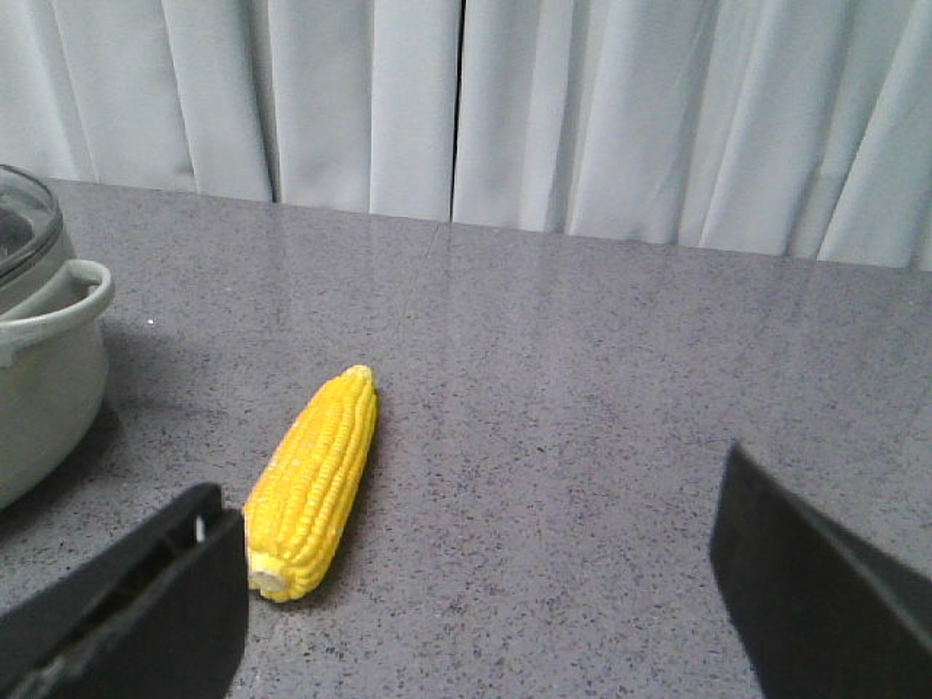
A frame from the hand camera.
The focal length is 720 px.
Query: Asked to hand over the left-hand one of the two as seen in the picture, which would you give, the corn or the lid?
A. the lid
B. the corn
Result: A. the lid
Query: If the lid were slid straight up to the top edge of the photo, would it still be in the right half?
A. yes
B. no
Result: B. no
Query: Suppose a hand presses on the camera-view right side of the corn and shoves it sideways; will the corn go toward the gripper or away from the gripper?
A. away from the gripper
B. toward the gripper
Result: A. away from the gripper
